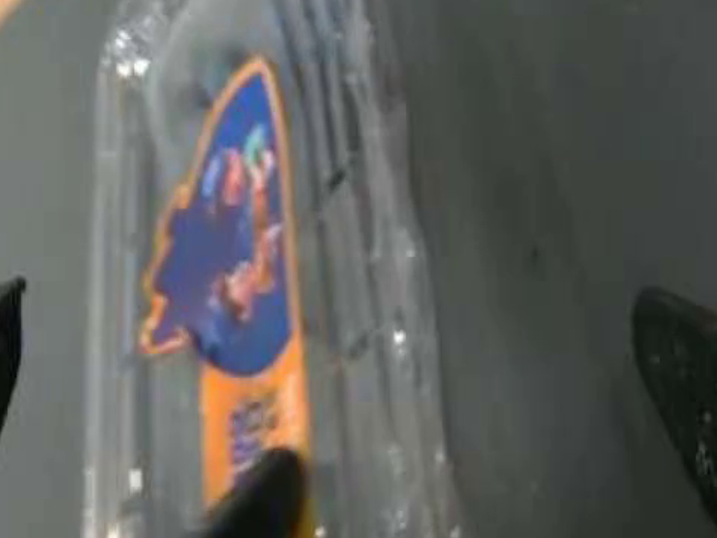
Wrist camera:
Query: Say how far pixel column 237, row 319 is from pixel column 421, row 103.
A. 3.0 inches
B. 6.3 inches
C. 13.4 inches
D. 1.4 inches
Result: A. 3.0 inches
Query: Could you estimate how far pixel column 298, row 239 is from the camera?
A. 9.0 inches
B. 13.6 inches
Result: A. 9.0 inches
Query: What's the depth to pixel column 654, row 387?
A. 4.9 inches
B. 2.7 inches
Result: A. 4.9 inches
